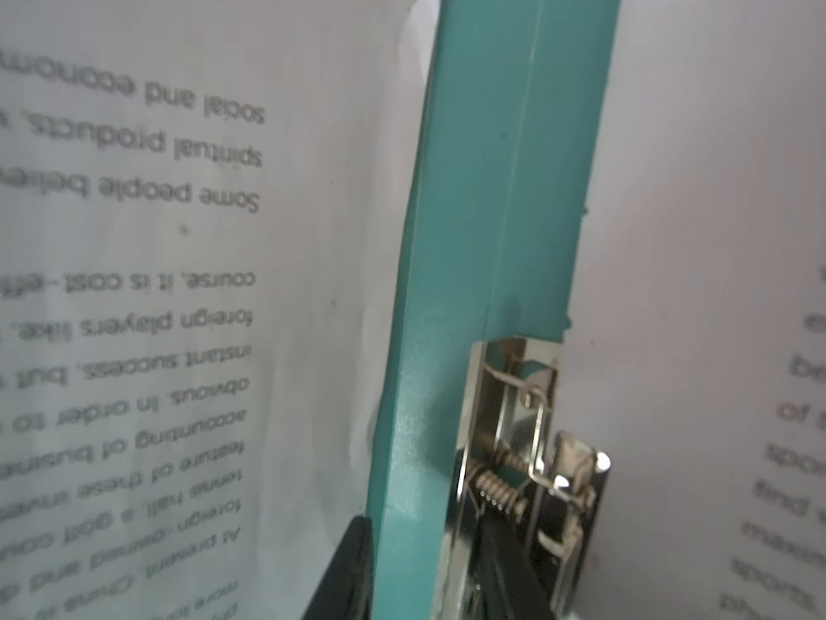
Prompt: What is the lateral distance, with direction, from the gripper tips to the silver clip @ column 534, row 449, in inches? Roughly is fine.
Response: 1 in to the right

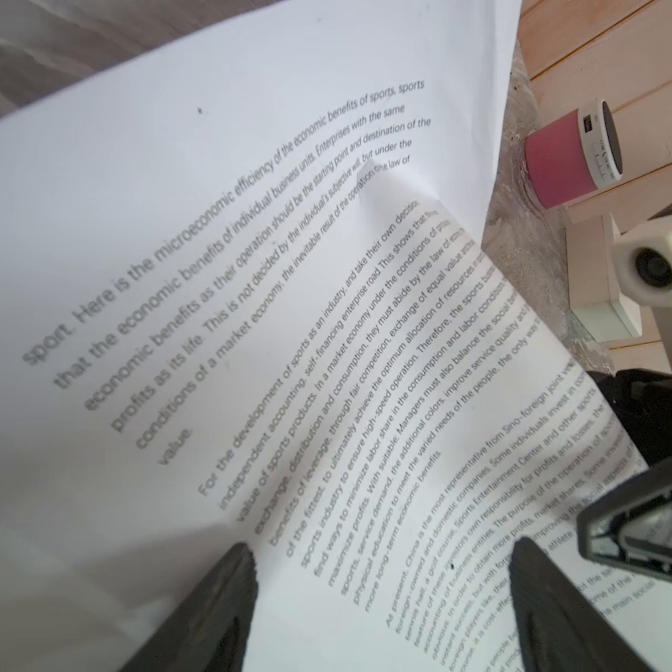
Prompt: What is the lateral distance, with direction, from the gripper tips to the pink cylindrical speaker @ column 568, row 159, in inches? Roughly is fine.
Response: 6 in to the right

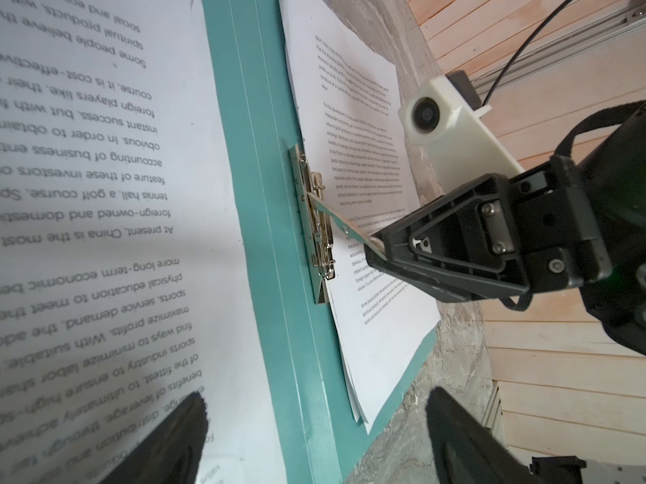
Prompt: What is the lateral distance, with direction, from the gripper tips to the files @ column 61, row 189, in inches? Roughly is fine.
Response: 3 in to the left

